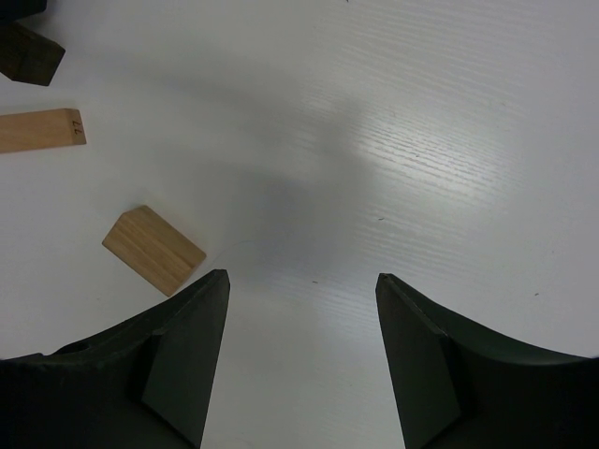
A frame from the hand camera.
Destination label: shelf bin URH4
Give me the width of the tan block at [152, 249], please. Approximately 4.0 cm
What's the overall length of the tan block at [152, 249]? Approximately 6.0 cm
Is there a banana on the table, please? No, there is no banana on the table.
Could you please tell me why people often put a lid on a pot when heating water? A lid keeps the heat in, so the water boils faster.
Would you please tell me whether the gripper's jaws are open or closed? The gripper's jaws are open.
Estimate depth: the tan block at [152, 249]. Approximately 24.7 cm
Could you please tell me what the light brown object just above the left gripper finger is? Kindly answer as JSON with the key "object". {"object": "wooden block"}
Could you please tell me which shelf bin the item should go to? The item should go to shelf bin URH4.
